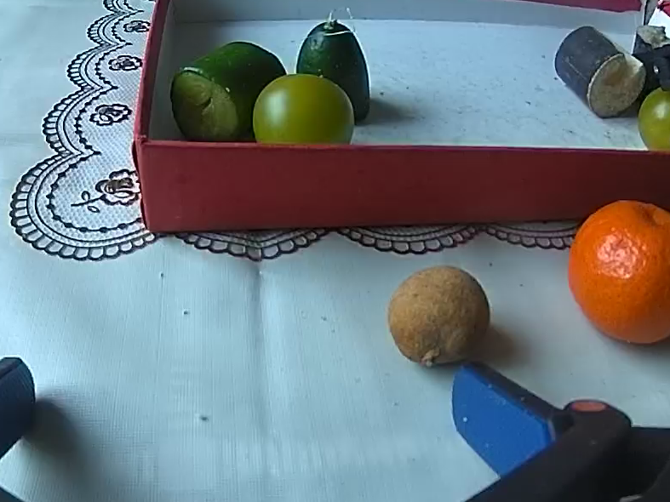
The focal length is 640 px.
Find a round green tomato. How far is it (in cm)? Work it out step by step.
Pixel: (297, 106)
Endpoints: (254, 109), (352, 109)
Apparent span = 352 − 254 = 98 px
True span ≈ 3.3 cm
Distance = focal length × true span ÷ apparent span = 640 × 3.3 ÷ 98 = 21.6 cm
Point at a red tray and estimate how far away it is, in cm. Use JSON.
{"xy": [458, 45], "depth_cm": 31.8}
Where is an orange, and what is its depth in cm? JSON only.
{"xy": [638, 268], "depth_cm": 14.7}
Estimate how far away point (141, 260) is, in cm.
19.3
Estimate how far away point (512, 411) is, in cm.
10.9
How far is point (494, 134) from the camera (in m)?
0.251
